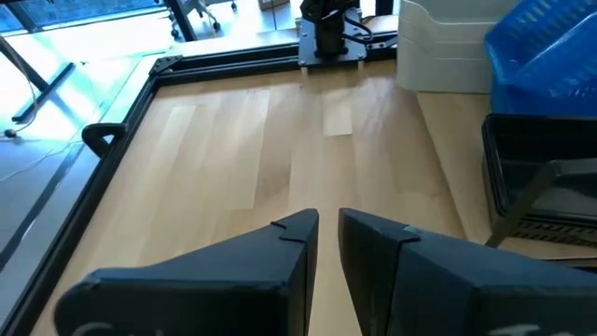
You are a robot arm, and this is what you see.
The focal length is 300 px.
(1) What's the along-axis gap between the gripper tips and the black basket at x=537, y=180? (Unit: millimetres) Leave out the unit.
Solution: 87
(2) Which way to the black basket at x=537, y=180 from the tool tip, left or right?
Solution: right
